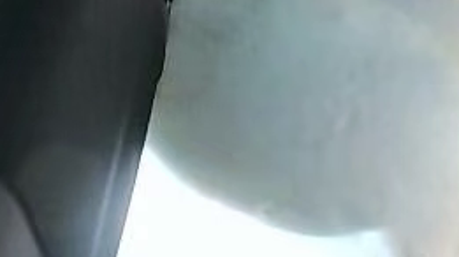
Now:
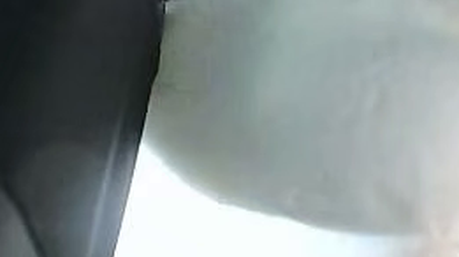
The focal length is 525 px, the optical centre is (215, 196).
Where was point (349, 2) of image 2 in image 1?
moved
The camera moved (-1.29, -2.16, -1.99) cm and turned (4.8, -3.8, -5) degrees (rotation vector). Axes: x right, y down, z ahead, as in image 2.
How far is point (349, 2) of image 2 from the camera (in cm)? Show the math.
Same point in image 1: it moved, so can't triangulate
Depth by eye ≈ 8.6 cm
